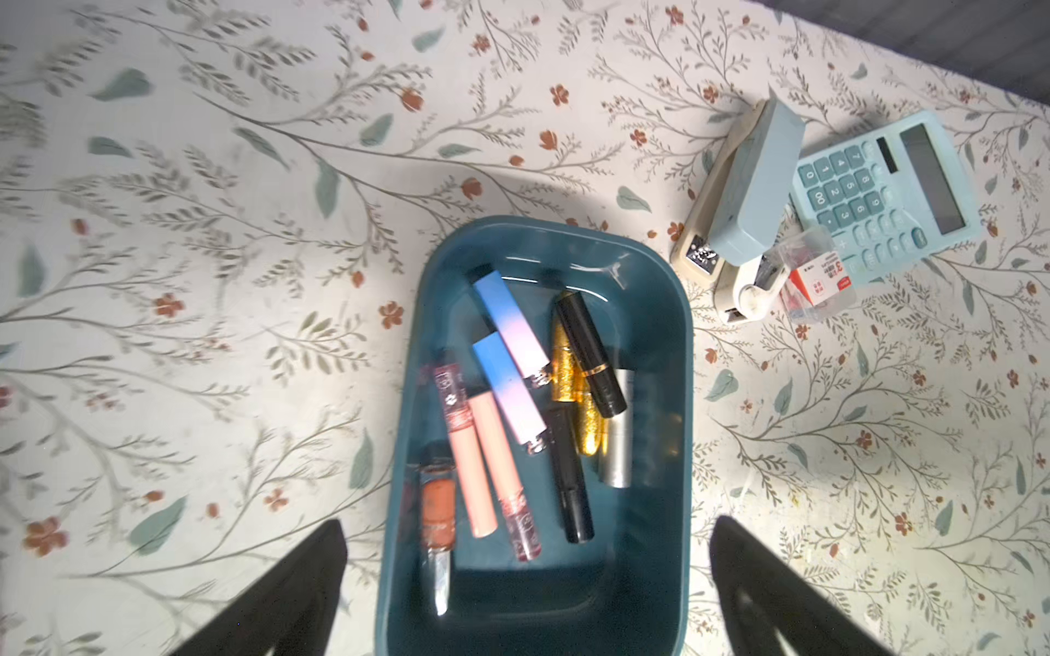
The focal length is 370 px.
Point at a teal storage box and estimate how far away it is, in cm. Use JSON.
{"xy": [599, 597], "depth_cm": 25.7}
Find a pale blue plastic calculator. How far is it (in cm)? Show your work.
Location: (884, 187)
Edges: (859, 136), (909, 265)
Span in the image = √((909 - 859)² + (265 - 136)²) = 138 px
Real span ≈ 12.0 cm
Distance = focal length · real span / span in the image = 370 · 12.0 / 138 = 32.2 cm
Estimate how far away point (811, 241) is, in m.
0.308
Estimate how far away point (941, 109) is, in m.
0.403
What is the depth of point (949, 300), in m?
0.370
